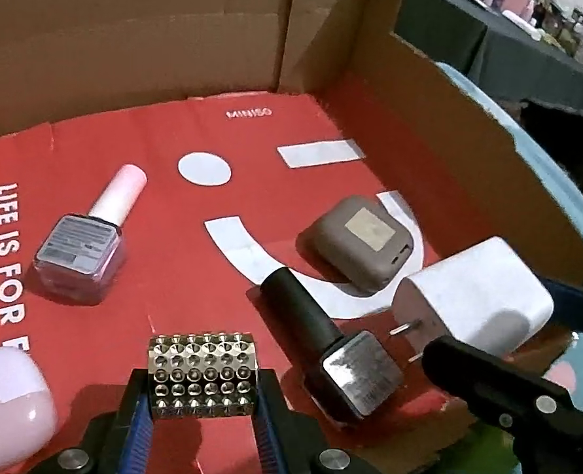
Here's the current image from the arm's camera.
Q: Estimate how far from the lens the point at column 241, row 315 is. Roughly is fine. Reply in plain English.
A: From where the picture was taken, the point at column 241, row 315 is about 18 cm away.
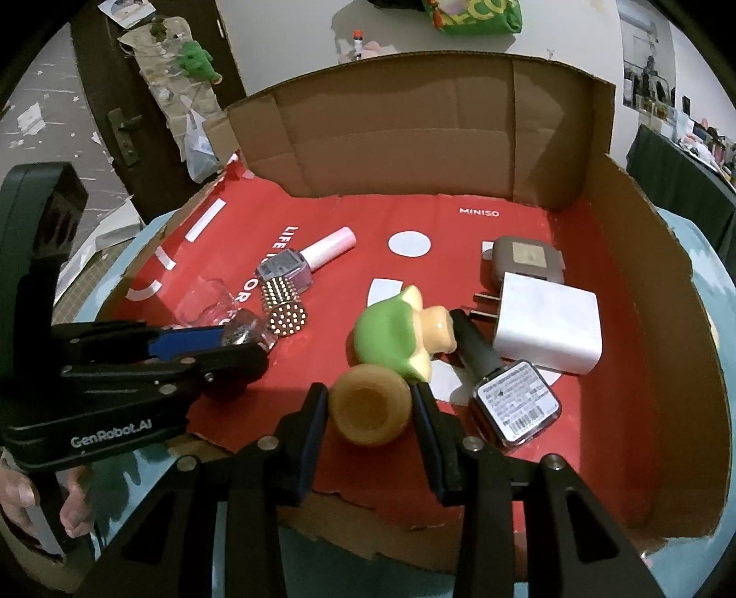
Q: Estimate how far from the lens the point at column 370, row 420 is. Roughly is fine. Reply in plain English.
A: From where the picture was taken, the point at column 370, row 420 is about 10 cm away.
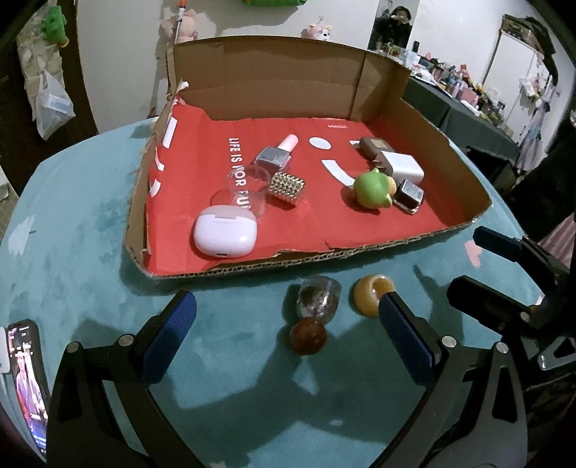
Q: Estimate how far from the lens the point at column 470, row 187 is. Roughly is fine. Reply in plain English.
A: From where the picture was taken, the point at column 470, row 187 is about 21 cm away.
